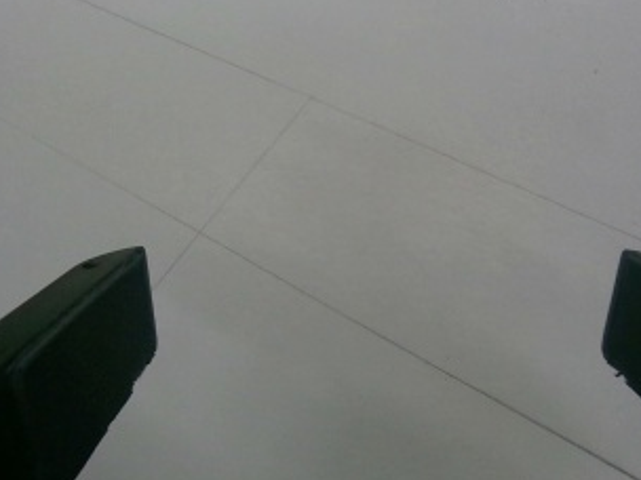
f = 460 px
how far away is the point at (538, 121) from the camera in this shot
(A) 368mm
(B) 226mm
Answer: B
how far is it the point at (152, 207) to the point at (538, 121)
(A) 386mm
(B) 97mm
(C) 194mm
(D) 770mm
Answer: C
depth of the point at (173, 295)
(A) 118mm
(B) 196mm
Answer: B
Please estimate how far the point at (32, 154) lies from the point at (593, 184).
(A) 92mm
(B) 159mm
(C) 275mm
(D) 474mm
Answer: C
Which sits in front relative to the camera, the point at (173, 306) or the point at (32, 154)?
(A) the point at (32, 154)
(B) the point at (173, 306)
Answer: B
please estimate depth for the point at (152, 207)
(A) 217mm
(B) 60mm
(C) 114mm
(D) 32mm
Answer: A
